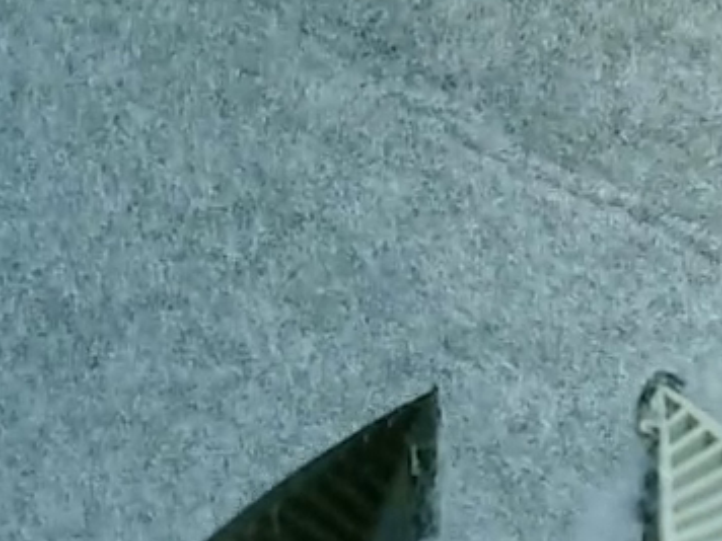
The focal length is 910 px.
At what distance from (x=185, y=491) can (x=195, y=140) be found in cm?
9.1

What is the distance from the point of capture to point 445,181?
21.9 cm

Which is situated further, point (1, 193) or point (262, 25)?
point (1, 193)

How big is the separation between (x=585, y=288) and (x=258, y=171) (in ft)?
0.293

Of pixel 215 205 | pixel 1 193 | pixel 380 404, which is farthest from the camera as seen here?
pixel 1 193

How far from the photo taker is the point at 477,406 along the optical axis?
0.212 m

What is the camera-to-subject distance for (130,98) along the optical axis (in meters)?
0.255

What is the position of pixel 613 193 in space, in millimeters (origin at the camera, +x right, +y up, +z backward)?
(57, 18, -203)

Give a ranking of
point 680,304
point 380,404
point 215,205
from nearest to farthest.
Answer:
point 680,304 < point 380,404 < point 215,205

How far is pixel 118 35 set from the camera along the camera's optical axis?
0.847 feet

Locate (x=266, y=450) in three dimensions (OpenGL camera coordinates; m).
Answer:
(-0.023, -0.045, -0.232)

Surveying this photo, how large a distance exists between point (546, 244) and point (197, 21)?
0.366 feet

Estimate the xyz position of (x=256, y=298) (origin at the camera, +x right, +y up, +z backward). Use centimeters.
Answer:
(-2.6, -0.7, -23.6)

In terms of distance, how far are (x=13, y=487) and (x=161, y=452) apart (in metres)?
0.047

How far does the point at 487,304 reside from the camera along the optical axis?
0.213 meters

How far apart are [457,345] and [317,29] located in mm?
88

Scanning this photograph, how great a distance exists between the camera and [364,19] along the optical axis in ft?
0.756

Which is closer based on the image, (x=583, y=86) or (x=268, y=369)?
(x=583, y=86)

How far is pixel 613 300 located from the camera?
7.92 inches

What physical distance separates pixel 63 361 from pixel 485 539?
0.124 m

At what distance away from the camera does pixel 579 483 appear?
201 mm

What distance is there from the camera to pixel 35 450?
0.258 meters

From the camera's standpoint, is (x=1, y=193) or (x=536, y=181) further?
(x=1, y=193)
